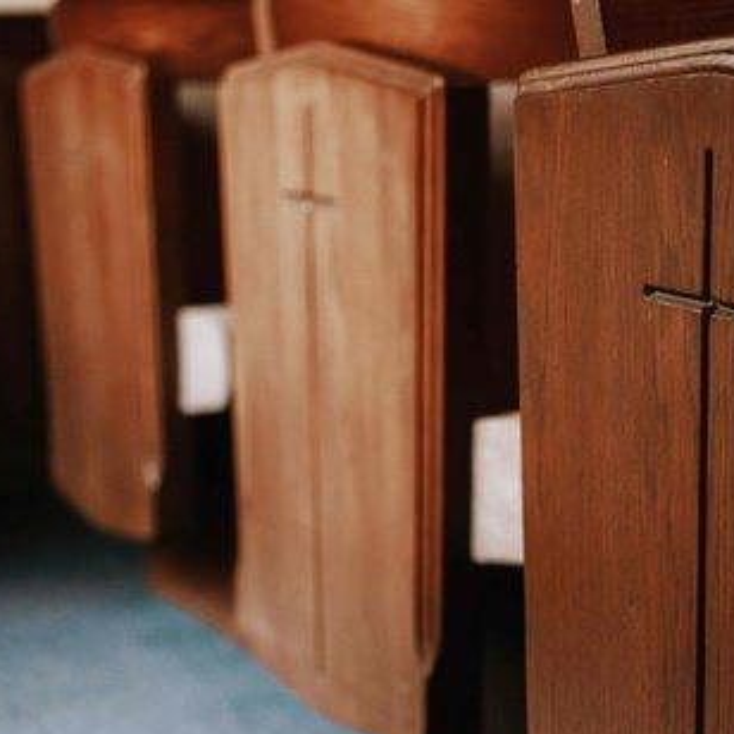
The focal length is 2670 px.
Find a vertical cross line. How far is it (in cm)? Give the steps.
Pixel: (313, 375)
Edges: (308, 103), (318, 670)
Apparent span = sqrt((318 - 308)^2 + (670 - 103)^2) = 567 px
Actual span: about 74.1 cm
Distance from the camera = focal length * actual span / apparent span = 2670 * 74.1 / 567 = 348.9 cm
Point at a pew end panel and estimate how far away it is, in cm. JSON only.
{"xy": [365, 382], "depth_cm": 338.8}
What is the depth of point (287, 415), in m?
3.610
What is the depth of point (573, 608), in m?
2.870
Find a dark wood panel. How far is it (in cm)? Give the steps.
Pixel: (101, 280)
Edges: (86, 51), (120, 532)
Apparent span = sqrt((120 - 86)^2 + (532 - 51)^2) = 482 px
Actual span: about 76.8 cm
Distance from the camera = focal length * actual span / apparent span = 2670 * 76.8 / 482 = 425.4 cm
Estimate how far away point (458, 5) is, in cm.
327.9
